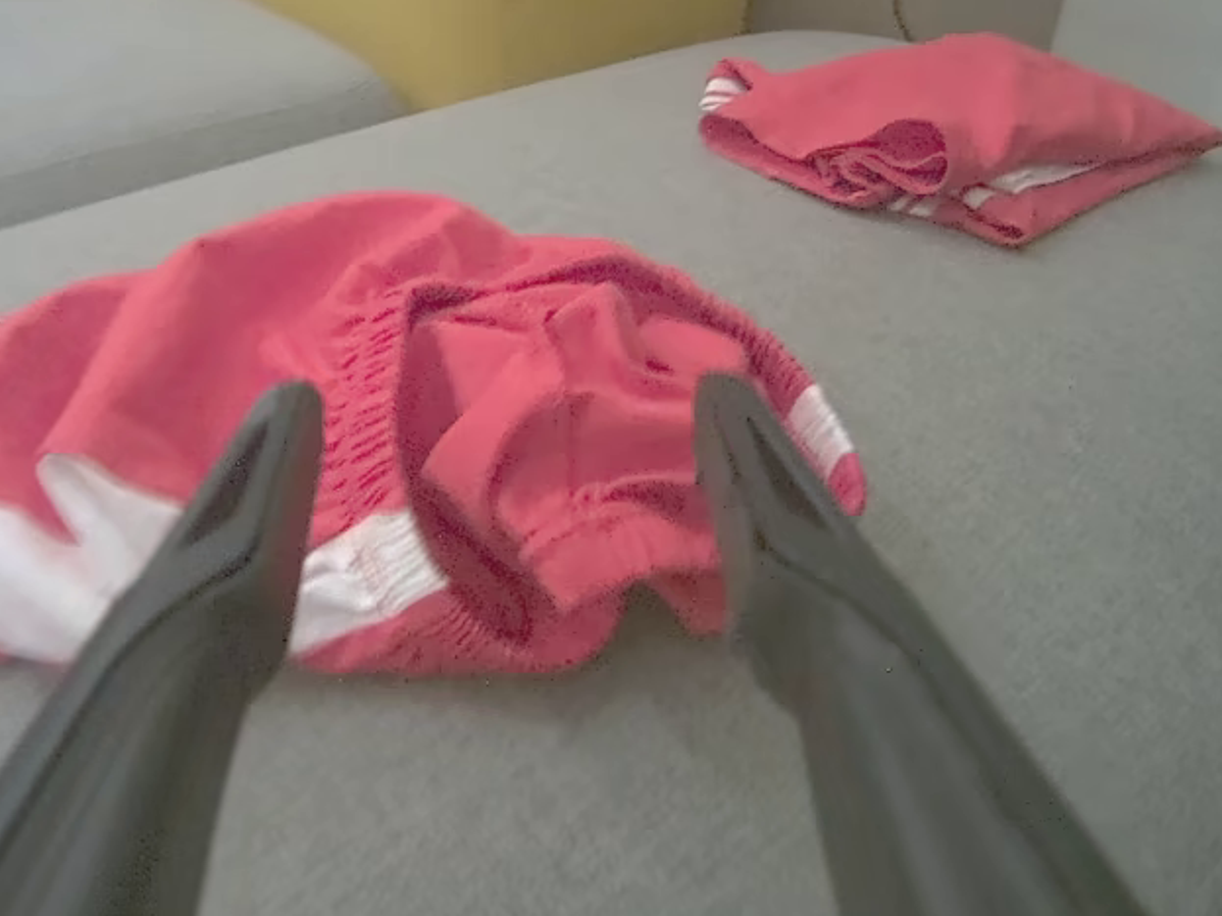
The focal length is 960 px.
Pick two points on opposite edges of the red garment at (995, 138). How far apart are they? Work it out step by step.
Actual size ≈ 21.8 cm
Opposite edges: (714, 71), (1155, 177)
Size in the image = √((1155 - 714)² + (177 - 71)²) = 454 px
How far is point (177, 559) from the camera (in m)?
0.078
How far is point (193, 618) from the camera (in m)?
0.073
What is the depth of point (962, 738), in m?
0.063
